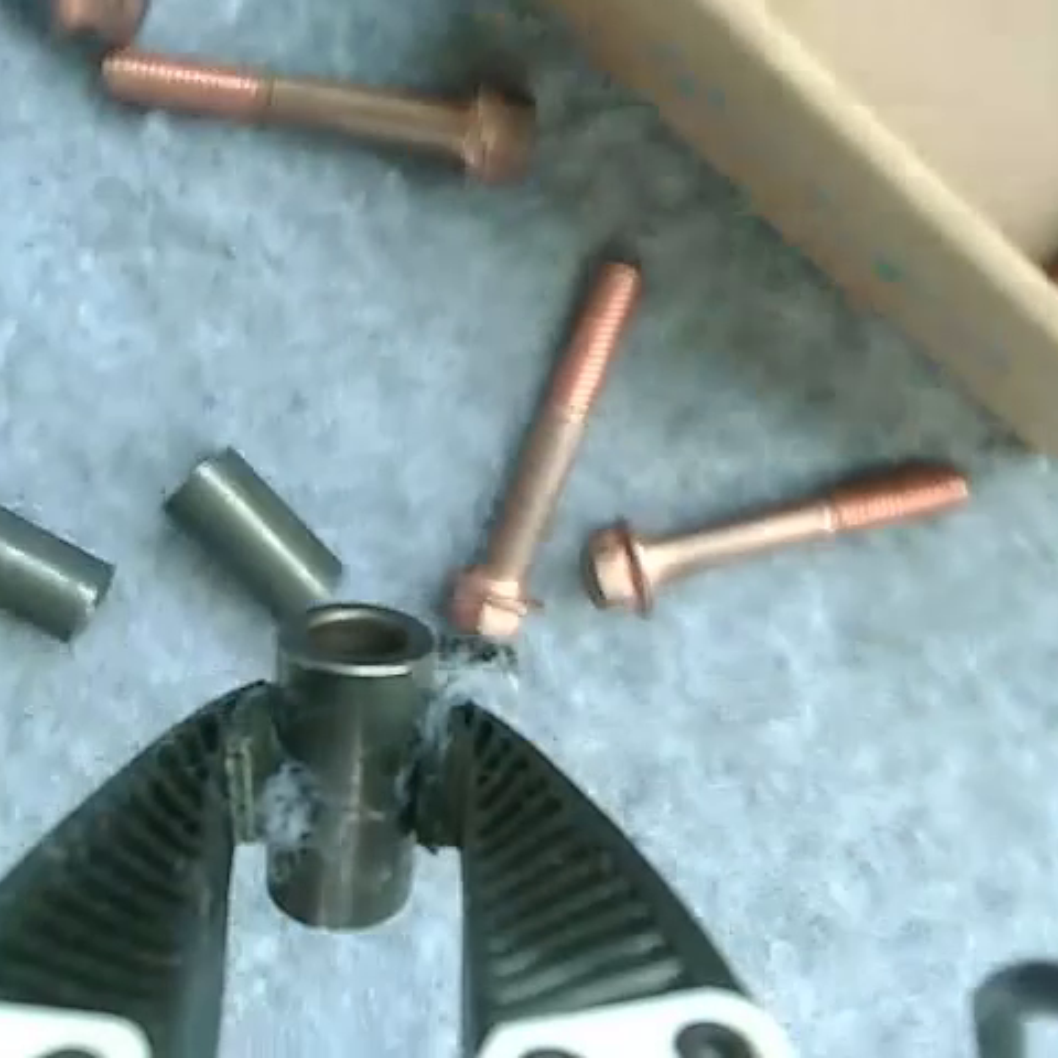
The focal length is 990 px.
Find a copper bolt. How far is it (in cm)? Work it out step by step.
Pixel: (629, 567)
Endpoints: (584, 577), (954, 506)
Size in the image = √((954 − 584)² + (577 − 506)²) = 377 px
Actual size ≈ 7.4 cm
Depth = focal length × actual size ÷ size in the image = 990 × 7.4 ÷ 377 = 19.4 cm
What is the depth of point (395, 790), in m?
0.112
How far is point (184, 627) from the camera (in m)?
0.207
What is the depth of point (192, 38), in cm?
18.1
